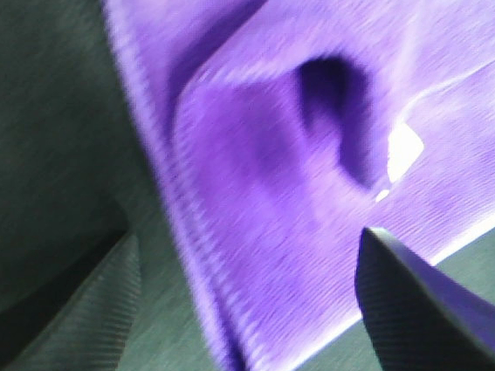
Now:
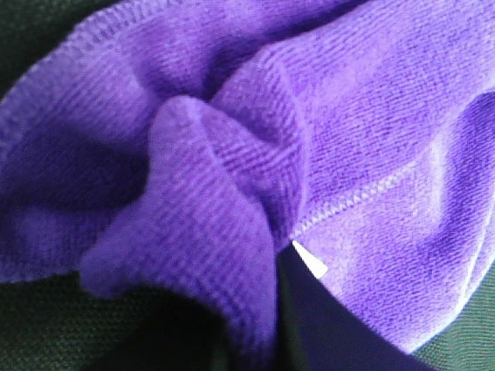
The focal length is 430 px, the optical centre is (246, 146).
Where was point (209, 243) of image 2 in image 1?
moved
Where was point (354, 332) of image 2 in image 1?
on the gripper
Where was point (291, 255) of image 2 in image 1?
on the gripper
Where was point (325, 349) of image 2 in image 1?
on the gripper
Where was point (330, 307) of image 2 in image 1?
on the gripper
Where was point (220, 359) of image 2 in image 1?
on the gripper
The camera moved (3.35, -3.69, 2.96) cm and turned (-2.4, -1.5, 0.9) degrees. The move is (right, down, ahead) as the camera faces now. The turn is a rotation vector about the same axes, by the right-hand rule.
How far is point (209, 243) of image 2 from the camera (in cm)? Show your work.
In image 1: it moved, so can't triangulate
Estimated depth: about 7.6 cm
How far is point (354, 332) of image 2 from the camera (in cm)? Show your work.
In image 1: it moves with the camera, so can't triangulate
Estimated depth: about 7.0 cm
